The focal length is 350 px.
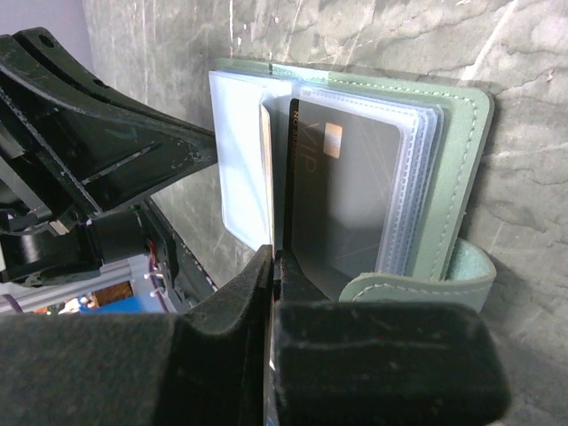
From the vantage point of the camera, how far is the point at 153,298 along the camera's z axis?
61.6 centimetres

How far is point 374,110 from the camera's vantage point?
10.3cm

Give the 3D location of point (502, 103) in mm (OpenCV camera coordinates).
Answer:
(52, -26, 85)

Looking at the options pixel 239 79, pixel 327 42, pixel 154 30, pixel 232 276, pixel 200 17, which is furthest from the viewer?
pixel 154 30

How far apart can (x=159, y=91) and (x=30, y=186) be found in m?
0.164

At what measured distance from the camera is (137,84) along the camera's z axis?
0.371 m

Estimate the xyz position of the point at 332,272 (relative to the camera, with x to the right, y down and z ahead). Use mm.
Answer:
(16, 24, 137)

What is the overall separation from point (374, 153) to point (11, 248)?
16.00 inches

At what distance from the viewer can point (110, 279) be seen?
0.795 m

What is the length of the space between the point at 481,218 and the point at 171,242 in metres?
0.342

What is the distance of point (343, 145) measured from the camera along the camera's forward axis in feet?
0.384

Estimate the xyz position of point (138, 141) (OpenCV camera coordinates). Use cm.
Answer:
(-8.5, -3.8, 19.3)

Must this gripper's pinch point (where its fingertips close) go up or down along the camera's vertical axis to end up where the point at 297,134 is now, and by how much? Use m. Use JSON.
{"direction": "up", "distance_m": 0.047}

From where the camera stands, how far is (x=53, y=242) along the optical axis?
14.69 inches

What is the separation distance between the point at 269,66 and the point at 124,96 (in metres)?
0.096

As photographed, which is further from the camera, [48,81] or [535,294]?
[48,81]

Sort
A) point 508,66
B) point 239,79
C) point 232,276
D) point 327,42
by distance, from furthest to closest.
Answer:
point 232,276 > point 239,79 > point 327,42 > point 508,66

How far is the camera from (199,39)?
218 millimetres

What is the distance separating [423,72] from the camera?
100 mm

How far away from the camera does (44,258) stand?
36.8 cm

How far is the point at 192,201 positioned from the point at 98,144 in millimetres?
119

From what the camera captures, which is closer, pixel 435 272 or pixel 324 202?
pixel 435 272

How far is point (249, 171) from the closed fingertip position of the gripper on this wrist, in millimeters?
51

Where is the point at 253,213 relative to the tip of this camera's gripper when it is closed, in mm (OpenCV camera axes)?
(-17, -15, 40)

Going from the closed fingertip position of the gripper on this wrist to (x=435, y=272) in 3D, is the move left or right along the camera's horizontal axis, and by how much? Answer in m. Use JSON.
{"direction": "right", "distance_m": 0.045}

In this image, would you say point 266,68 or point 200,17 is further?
point 200,17

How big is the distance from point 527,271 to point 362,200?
0.049m
